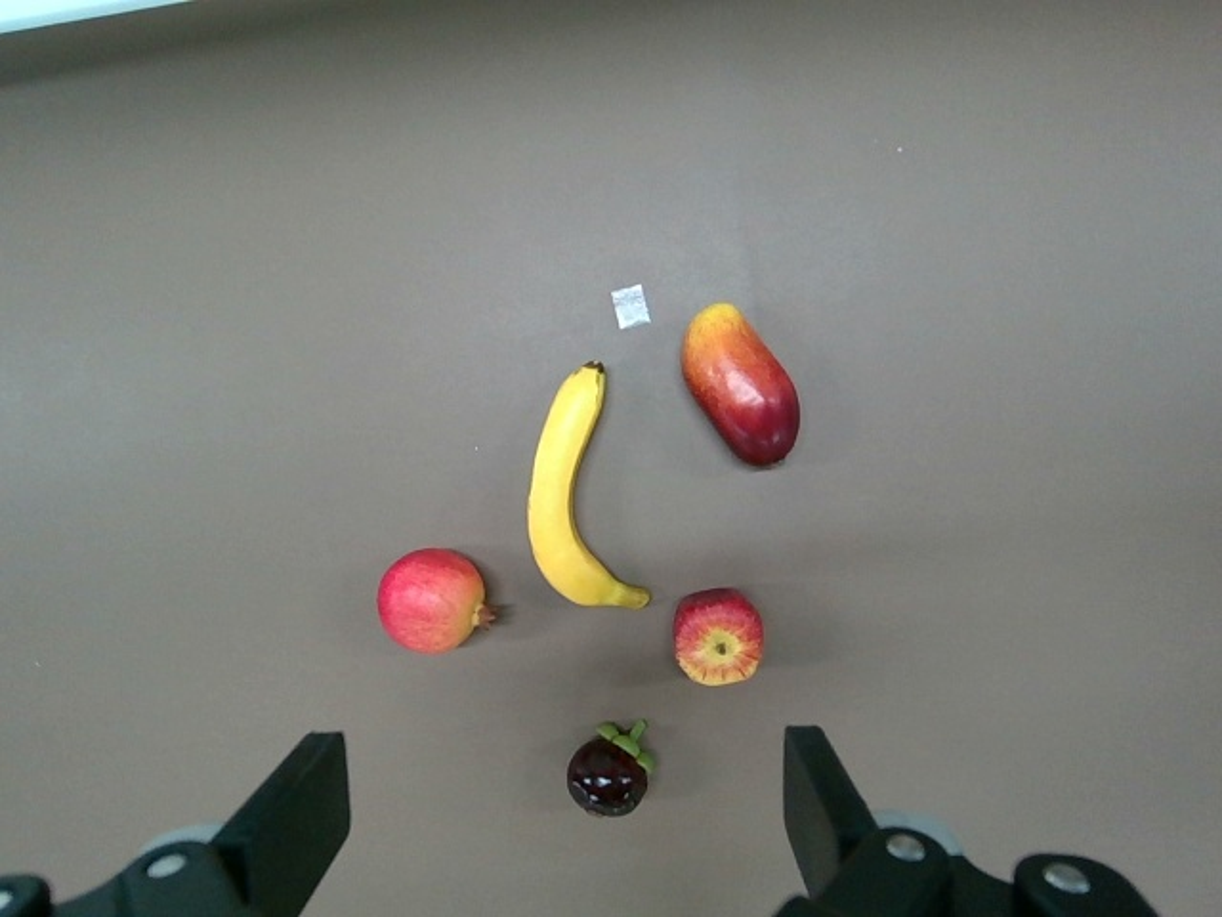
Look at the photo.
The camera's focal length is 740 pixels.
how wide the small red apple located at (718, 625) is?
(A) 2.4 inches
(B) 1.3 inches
A
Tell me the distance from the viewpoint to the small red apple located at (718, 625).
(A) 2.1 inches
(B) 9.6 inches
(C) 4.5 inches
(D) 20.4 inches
D
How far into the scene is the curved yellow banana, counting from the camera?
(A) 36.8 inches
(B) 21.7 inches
B
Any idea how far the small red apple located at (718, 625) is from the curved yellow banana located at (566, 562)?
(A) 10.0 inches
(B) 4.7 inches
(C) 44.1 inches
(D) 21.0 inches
B
